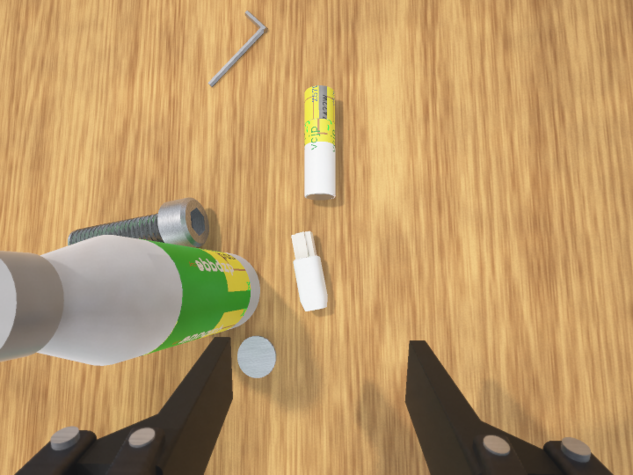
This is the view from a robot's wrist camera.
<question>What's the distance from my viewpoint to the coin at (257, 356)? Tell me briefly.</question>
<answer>Roughly 216 millimetres from the viewpoint.</answer>
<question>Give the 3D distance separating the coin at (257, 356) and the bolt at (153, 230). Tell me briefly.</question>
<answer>99 millimetres</answer>
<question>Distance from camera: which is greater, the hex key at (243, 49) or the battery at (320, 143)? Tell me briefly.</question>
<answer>The hex key is farther.</answer>
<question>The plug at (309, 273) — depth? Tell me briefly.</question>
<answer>I'd estimate 202 millimetres.</answer>
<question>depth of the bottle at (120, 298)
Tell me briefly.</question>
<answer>Roughly 116 millimetres.</answer>
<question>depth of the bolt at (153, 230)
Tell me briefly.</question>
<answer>216 millimetres from the camera.</answer>
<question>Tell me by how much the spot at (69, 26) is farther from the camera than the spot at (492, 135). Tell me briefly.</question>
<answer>Close to 77 millimetres.</answer>
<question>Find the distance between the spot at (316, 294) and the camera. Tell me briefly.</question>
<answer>Depth: 199 millimetres.</answer>
